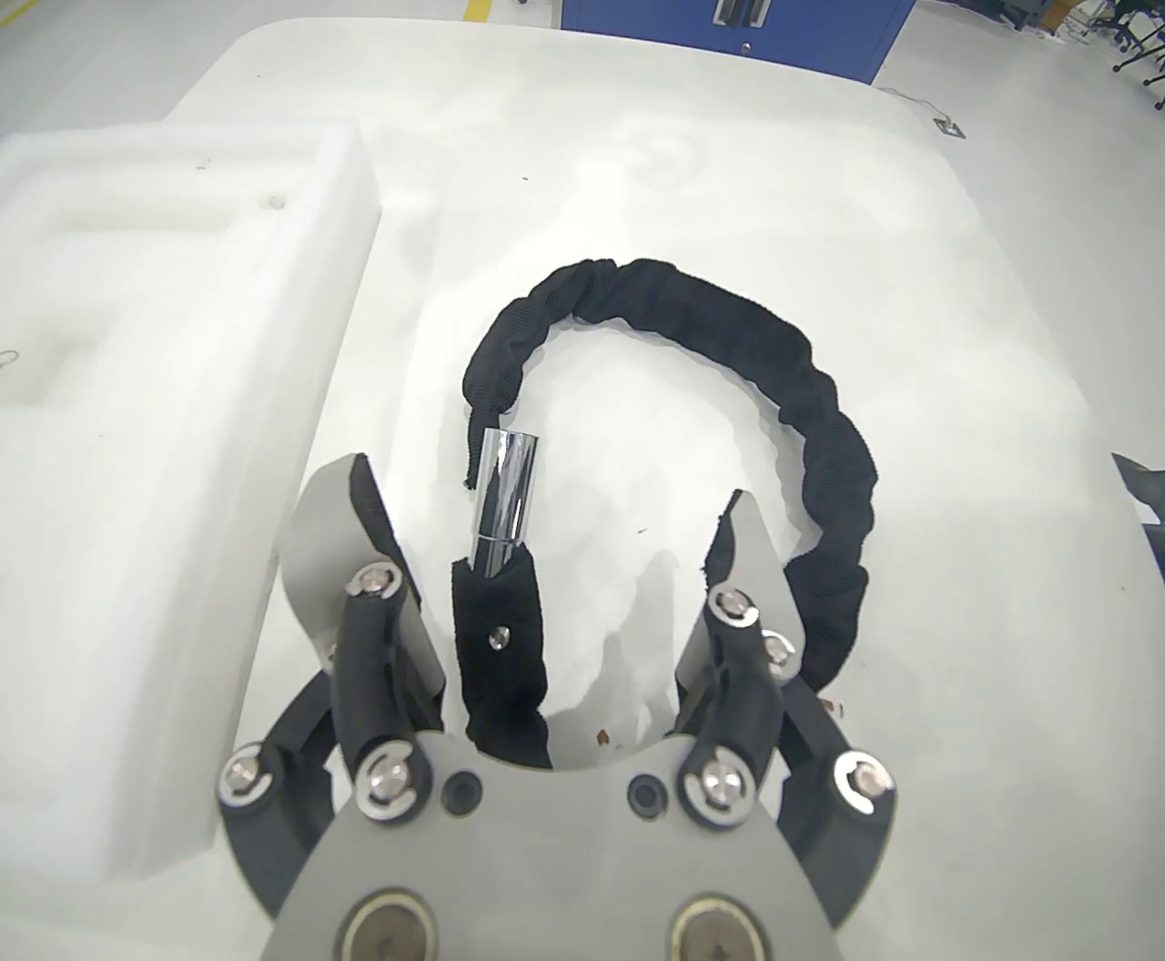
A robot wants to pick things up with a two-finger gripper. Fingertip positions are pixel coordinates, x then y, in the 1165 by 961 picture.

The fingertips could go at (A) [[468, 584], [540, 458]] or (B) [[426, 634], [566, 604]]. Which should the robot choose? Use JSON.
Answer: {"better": "B", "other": "slips"}

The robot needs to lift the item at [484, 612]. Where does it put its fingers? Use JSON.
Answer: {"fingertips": [[421, 612], [573, 601]]}

